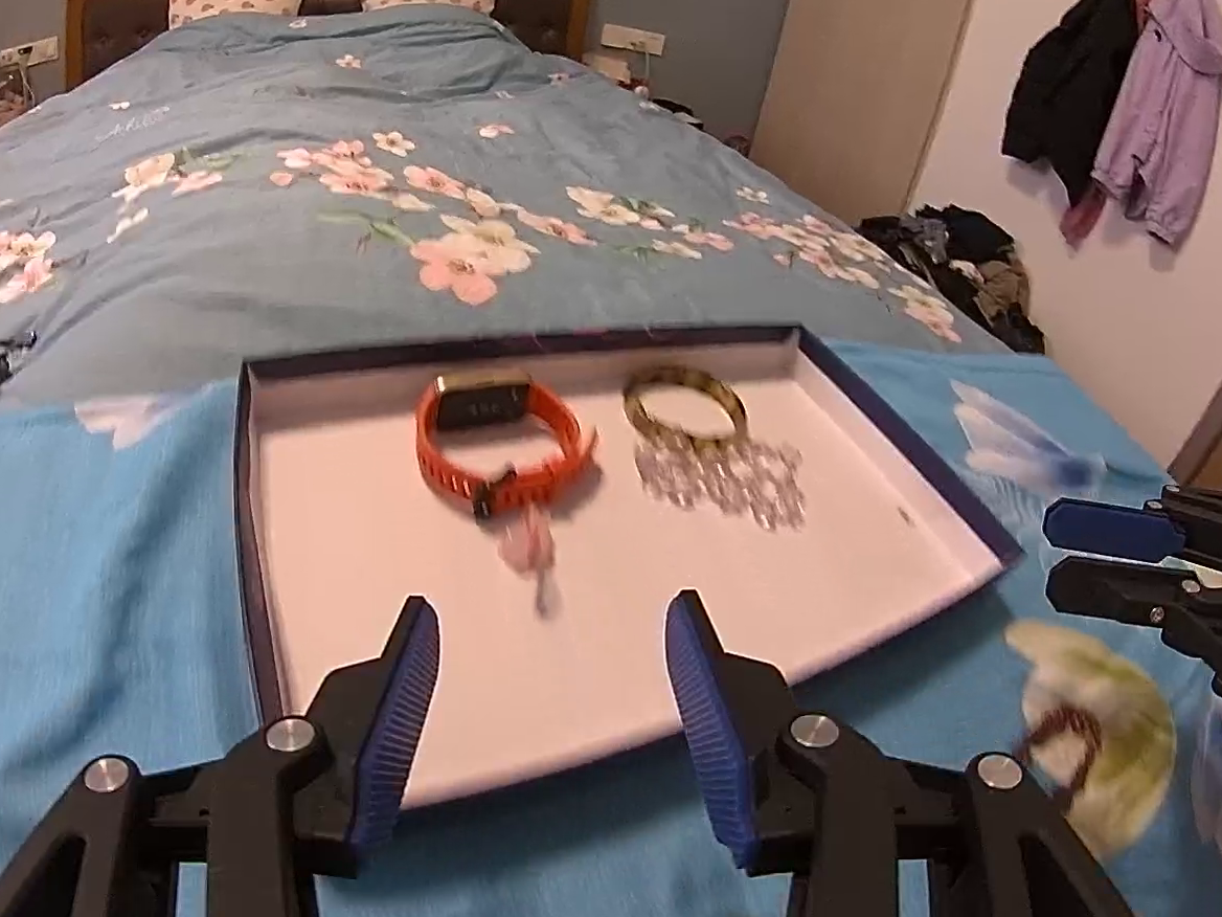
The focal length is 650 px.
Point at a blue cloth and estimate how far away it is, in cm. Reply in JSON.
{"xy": [58, 558], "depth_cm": 18.1}
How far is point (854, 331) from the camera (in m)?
0.633
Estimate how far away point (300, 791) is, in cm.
6.7
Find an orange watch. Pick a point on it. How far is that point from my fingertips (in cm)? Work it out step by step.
Where the fingertips would meet: at (549, 614), depth ≈ 13.1 cm
Orange watch: at (481, 398), depth ≈ 26.6 cm
Forward = object depth − fingertip depth = 26.6 − 13.1 = 13.5 cm
Right of the fingertips ≈ -2.8 cm
Down from the fingertips ≈ -5.5 cm
Total distance = √(forward² + right² + down²) = √(13.5² + (-2.8)² + (-5.5)²) = 14.8 cm
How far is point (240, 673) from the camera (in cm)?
17.0
